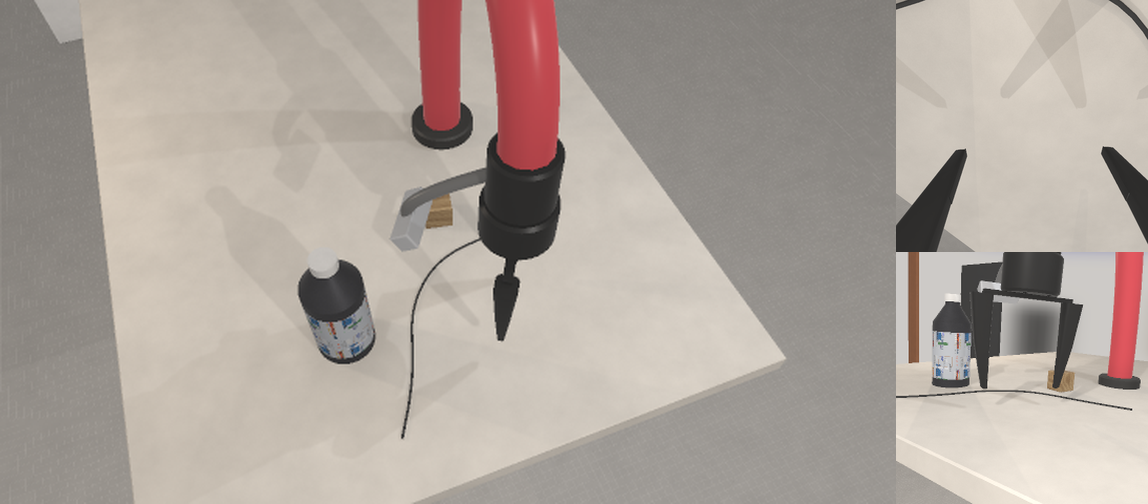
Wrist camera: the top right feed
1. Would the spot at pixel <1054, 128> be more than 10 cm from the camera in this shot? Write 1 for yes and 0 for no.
1
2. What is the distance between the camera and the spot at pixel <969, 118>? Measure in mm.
180 mm
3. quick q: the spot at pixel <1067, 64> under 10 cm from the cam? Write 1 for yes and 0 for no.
0
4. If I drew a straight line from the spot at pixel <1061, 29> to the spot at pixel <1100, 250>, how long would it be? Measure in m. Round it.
0.29 m
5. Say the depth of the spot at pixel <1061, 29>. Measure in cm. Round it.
14 cm
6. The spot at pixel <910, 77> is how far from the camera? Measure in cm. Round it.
16 cm
